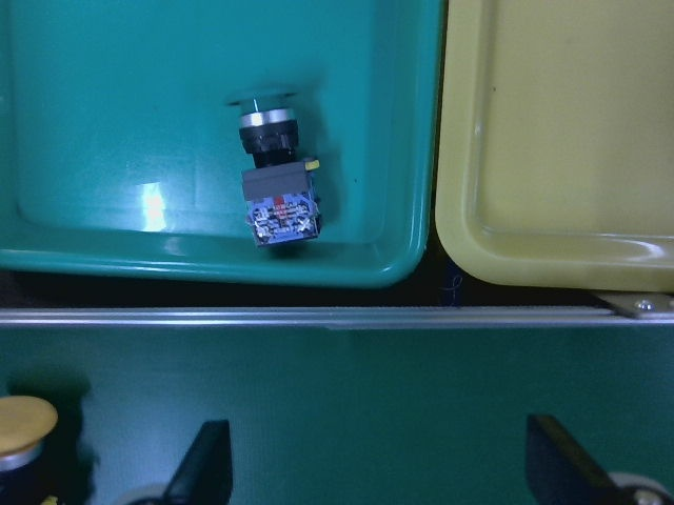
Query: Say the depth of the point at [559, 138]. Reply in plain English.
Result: Close to 25.4 cm.
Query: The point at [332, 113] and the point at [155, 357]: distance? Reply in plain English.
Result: I get 15.0 cm.
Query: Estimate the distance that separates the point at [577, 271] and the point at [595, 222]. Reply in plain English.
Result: Just about 4.0 cm.
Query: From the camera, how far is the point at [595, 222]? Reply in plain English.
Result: About 25.9 cm.
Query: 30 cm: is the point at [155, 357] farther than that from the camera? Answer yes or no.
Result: No
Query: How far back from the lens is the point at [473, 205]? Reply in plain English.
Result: 25.1 cm, roughly.
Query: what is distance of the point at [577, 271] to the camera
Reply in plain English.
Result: Depth: 23.6 cm.
